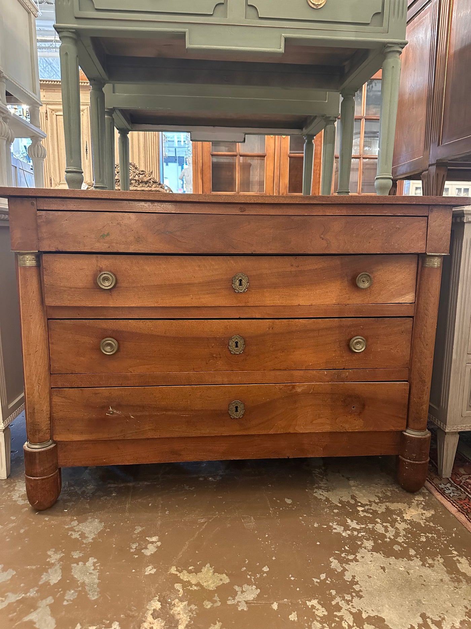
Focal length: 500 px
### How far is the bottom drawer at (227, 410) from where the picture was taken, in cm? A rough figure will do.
Maybe 145 cm.

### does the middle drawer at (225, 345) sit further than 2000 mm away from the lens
No.

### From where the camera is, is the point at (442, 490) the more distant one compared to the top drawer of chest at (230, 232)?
Yes.

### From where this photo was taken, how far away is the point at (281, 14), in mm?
It's about 1418 mm away.

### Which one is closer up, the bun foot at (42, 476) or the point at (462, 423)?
The nearer one is the bun foot at (42, 476).

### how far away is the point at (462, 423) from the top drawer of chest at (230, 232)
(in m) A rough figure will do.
My estimate is 0.99 m.

